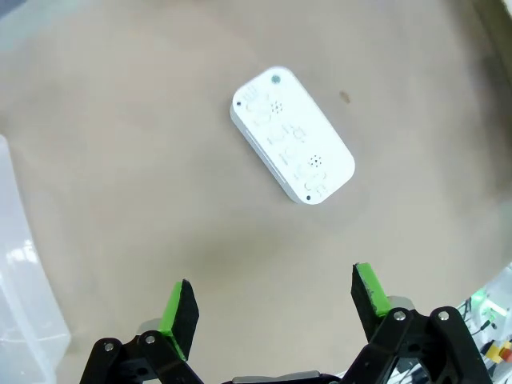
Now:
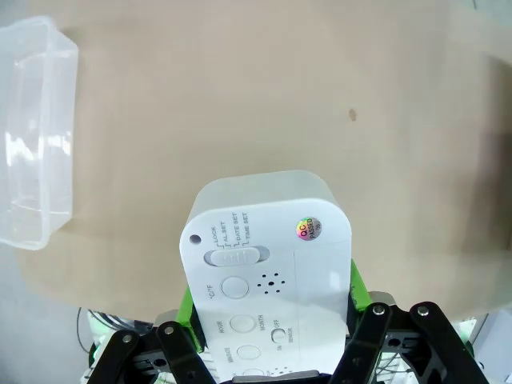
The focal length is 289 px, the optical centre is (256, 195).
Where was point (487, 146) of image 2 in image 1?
[476, 78]
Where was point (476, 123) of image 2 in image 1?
[458, 60]
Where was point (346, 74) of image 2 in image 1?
[319, 56]
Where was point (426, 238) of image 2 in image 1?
[462, 196]
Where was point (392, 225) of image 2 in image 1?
[428, 199]
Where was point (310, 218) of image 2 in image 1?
moved
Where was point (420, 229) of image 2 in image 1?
[454, 190]
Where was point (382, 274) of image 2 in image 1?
[436, 255]
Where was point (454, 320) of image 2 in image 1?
[511, 262]
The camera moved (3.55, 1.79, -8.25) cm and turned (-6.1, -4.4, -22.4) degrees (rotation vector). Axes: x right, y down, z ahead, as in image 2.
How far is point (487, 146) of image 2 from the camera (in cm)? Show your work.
Same point in image 1: (476, 78)
Lens distortion: too large to triangulate
Depth ~ 38.5 cm
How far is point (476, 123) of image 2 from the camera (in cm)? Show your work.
Same point in image 1: (458, 60)
Lens distortion: too large to triangulate
Depth ~ 37.8 cm
